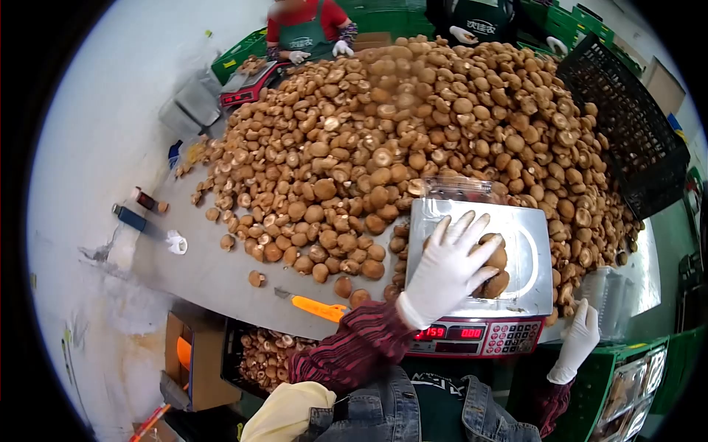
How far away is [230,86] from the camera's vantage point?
788 mm

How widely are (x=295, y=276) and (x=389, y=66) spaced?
0.582 meters

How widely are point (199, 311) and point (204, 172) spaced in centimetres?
98.7

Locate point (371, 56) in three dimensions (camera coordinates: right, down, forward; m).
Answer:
(-0.007, -0.495, 0.492)

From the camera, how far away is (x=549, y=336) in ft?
1.224

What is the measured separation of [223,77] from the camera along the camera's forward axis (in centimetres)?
108.0

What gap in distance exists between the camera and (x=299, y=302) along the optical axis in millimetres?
470

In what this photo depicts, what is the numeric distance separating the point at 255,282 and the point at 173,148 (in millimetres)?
1068

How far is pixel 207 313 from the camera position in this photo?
1.144 m

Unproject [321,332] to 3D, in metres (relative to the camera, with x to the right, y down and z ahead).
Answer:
(-0.119, 0.225, 0.466)

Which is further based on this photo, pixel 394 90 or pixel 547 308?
pixel 394 90

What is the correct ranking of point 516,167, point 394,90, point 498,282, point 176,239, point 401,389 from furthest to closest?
point 176,239 → point 394,90 → point 516,167 → point 498,282 → point 401,389

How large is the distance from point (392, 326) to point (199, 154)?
1062mm

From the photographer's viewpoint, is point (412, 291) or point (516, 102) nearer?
point (412, 291)

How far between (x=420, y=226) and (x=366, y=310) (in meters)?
0.161

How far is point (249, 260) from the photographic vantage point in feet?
1.825

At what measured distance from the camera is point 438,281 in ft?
0.832

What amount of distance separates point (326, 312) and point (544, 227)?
495mm

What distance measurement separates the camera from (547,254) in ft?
1.165

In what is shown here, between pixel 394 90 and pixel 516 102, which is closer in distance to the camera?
pixel 516 102

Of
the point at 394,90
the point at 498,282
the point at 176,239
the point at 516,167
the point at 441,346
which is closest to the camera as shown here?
the point at 498,282

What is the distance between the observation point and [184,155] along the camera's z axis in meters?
0.761

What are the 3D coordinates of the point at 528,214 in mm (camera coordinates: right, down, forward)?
(316, -36, 386)
